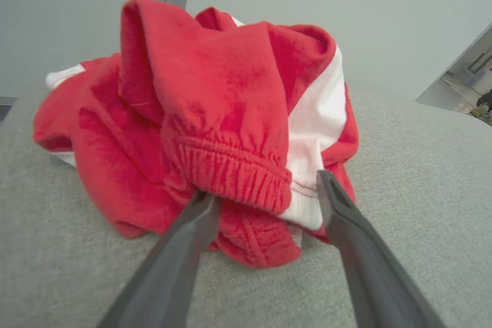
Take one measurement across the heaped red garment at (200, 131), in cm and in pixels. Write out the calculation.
Real size ≈ 17.1 cm
Endpoints: (43, 103), (349, 158)
Size in pixels = sqrt((349 - 43)^2 + (158 - 103)^2) = 311 px
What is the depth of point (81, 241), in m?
0.111
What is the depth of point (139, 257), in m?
0.110
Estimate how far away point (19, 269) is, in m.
0.103
